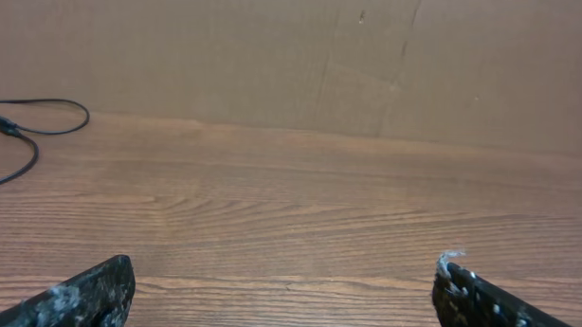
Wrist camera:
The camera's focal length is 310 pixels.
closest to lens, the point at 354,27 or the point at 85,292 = point at 85,292
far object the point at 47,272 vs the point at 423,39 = point at 423,39
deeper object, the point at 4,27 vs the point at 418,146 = point at 418,146
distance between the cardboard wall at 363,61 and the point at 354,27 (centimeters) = 6.4
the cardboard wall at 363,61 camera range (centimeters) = 58.8
